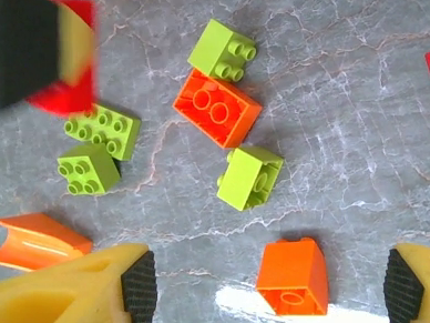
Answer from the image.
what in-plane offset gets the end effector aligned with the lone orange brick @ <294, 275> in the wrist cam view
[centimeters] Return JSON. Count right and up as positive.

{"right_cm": 1.4, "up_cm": -11.5}

